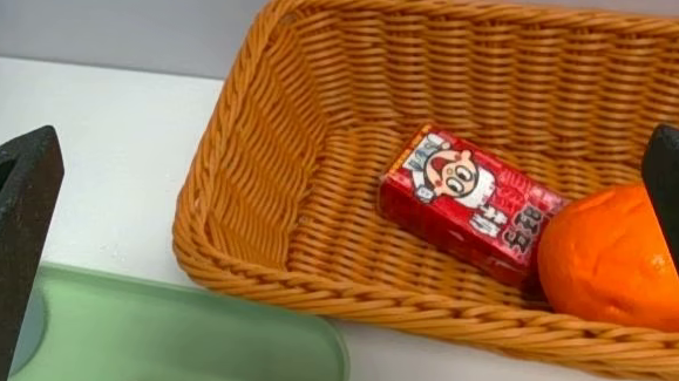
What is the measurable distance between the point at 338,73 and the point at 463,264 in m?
0.134

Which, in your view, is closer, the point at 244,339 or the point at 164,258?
the point at 244,339

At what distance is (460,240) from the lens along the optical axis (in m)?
0.397

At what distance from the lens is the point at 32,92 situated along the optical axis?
1.713 ft

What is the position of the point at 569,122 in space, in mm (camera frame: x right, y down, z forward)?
(129, -39, 442)

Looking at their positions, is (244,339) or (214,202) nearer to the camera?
(214,202)

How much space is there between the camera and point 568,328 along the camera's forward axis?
30.5 cm

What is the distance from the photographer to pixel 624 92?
1.394ft

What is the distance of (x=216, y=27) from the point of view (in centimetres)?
48.0

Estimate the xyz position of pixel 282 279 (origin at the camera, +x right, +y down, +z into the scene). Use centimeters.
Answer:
(-2.5, 3.8, 32.3)

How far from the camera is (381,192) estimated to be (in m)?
0.410

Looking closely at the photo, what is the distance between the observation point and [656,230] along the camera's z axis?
0.330m

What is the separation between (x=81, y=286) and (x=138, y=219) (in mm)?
53

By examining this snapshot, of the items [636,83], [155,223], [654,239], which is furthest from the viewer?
[155,223]

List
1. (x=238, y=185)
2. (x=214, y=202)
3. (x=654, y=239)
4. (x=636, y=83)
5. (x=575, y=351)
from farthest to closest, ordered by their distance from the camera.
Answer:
(x=636, y=83), (x=238, y=185), (x=214, y=202), (x=654, y=239), (x=575, y=351)

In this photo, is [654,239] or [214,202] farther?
[214,202]

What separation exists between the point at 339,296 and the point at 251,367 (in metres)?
0.097

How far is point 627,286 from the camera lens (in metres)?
0.327

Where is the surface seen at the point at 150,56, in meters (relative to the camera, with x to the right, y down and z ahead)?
(-0.130, -0.092, 0.515)

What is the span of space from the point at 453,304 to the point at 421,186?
98 mm

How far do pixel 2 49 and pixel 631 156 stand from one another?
1.411 ft

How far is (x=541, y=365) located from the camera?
15.37 inches

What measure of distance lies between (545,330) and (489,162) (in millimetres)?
126
